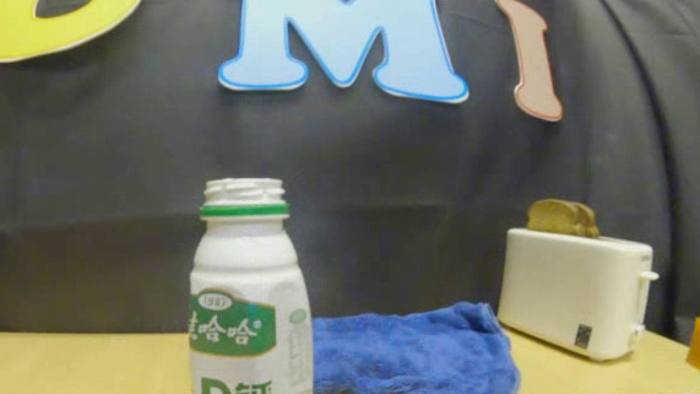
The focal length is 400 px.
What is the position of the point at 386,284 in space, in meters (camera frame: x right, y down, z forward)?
(0.056, 0.142, 0.564)

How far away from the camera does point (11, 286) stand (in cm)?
38.9

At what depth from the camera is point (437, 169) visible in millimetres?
601

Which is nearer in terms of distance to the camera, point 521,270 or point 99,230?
point 99,230

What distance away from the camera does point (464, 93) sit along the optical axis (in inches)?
24.77

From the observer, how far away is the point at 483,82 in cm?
65.1

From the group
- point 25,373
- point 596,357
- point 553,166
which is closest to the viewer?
point 25,373

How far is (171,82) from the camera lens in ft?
1.59

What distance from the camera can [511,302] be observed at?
576 mm

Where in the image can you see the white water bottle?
[253, 350]

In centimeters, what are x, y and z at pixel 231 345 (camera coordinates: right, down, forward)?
(-4.7, 6.7, 14.1)

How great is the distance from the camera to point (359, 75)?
570mm

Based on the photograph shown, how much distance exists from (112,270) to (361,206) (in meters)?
0.36

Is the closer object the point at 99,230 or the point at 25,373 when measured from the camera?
the point at 25,373

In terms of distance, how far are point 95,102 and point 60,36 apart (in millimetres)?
161

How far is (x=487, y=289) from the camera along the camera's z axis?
2.050ft

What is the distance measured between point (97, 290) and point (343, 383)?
0.36 metres

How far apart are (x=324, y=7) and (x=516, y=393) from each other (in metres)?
0.64
